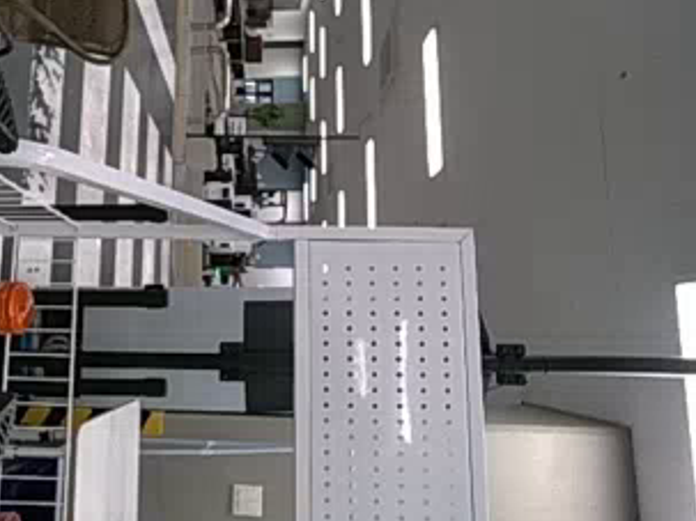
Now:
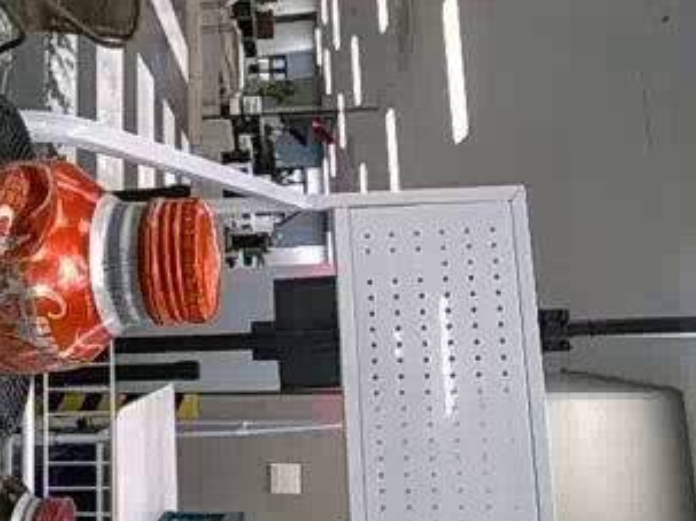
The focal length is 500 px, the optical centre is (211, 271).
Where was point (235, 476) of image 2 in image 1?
[197, 496]
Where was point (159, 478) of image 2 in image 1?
[120, 496]
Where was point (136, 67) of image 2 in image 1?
[123, 84]
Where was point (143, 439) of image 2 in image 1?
[105, 456]
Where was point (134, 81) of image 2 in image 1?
[120, 98]
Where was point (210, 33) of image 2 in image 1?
[199, 54]
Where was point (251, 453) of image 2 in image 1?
[214, 473]
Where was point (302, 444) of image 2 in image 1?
[265, 466]
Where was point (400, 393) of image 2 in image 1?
[349, 422]
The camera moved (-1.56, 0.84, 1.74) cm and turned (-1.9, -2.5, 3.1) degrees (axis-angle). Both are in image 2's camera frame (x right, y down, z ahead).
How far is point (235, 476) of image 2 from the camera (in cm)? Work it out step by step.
In image 1: (197, 496)
Lens distortion: small
Without the rotation = (197, 496) rotated by (1.9, 2.5, -3.1) degrees = (230, 476)
Parallax in x = 230 − 235 = -5 px, too small to triangulate
Depth ≈ 210.0 cm
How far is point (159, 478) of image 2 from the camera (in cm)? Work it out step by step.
In image 1: (120, 496)
Lens distortion: small
Without the rotation = (120, 496) rotated by (1.9, 2.5, -3.1) degrees = (155, 479)
Parallax in x = 155 − 159 = -4 px, too small to triangulate
Depth ≈ 146.7 cm
